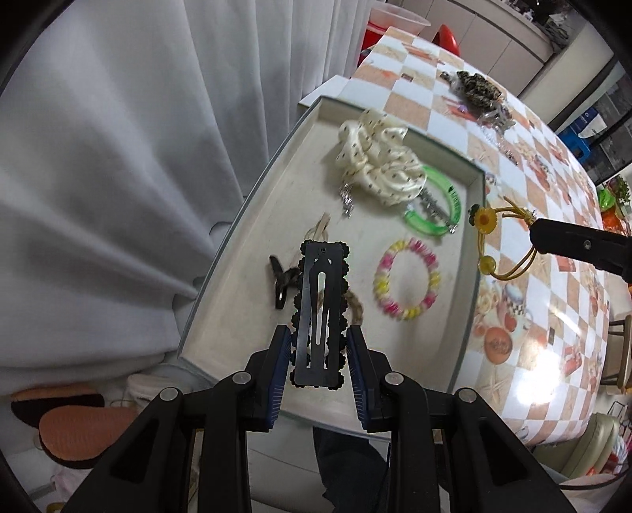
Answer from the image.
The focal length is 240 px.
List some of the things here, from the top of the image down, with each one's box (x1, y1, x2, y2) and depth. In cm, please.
- beige tray: [180, 97, 484, 432]; 19.4 cm
- white scrunchie: [336, 109, 426, 206]; 20.7 cm
- green bangle: [404, 165, 461, 236]; 22.3 cm
- silver charm: [339, 183, 354, 217]; 22.3 cm
- silver charm: [418, 189, 457, 234]; 22.5 cm
- pink yellow beaded bracelet: [373, 238, 441, 320]; 20.8 cm

